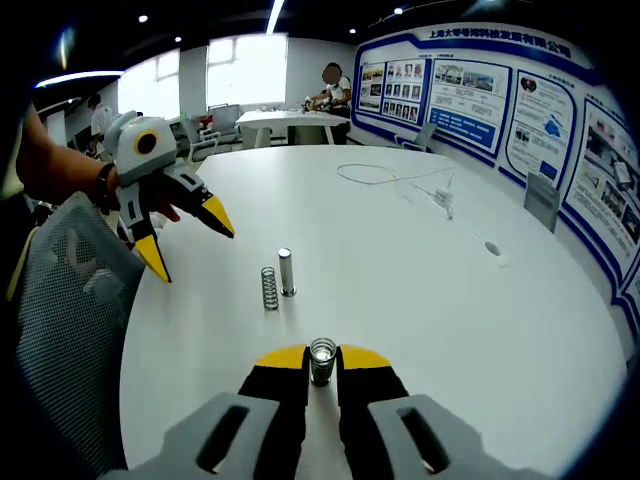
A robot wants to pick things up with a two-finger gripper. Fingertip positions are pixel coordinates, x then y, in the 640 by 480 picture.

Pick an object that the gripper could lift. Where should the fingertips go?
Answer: [[275, 258], [298, 293]]

